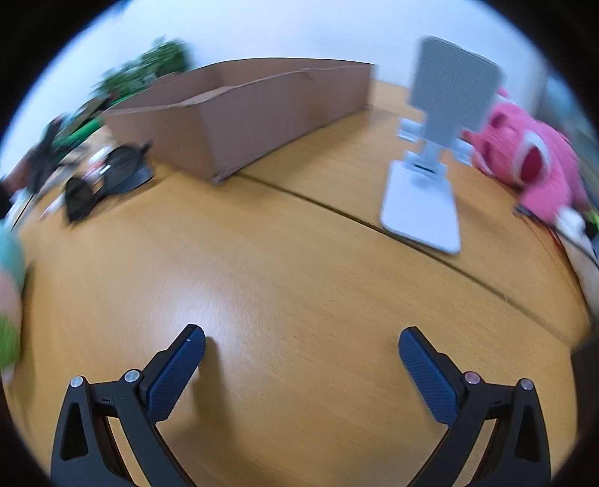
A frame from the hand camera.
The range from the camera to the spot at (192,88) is 409 mm.
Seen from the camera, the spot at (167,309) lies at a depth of 143 mm.
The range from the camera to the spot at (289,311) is 145 mm.
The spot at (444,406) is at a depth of 62 mm.
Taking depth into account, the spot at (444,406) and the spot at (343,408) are 62 mm apart.
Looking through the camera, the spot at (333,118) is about 321 mm away.
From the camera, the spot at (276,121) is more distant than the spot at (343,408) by 119 mm.
